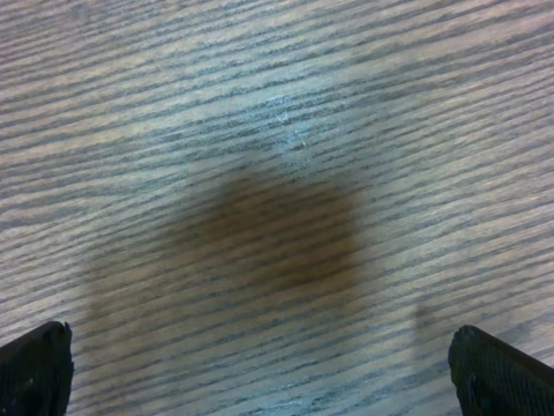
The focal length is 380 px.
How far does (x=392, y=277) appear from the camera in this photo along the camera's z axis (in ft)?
0.39

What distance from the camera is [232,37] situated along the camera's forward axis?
11.8 cm

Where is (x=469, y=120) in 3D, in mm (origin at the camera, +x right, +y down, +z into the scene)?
(61, -28, 119)

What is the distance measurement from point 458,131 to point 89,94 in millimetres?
118

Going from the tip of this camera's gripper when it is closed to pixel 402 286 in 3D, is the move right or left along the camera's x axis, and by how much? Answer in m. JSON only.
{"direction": "right", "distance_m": 0.042}

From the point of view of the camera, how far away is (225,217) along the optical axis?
0.392 feet

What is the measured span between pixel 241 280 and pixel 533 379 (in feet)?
0.26

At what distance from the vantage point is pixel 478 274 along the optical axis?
0.12m

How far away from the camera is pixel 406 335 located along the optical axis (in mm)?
121

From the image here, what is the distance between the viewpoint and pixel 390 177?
0.12m

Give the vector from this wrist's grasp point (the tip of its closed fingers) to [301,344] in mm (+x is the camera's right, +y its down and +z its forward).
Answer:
(10, 10, 26)

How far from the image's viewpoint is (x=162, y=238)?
0.12 meters

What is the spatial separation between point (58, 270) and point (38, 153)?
3.9cm

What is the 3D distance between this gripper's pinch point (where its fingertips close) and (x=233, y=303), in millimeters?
29

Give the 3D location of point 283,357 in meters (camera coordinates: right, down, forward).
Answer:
(0.002, 0.048, 0.121)

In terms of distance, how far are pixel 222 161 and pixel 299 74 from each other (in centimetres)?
3.7

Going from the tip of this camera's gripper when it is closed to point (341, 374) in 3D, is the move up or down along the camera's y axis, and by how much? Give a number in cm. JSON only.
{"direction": "down", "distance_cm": 2.0}

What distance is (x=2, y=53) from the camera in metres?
0.12

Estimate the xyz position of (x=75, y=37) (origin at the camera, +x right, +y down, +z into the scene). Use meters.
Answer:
(-0.064, -0.054, 0.118)

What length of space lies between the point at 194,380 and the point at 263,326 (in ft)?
0.10

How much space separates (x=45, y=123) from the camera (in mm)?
118

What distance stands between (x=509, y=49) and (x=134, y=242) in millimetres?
134
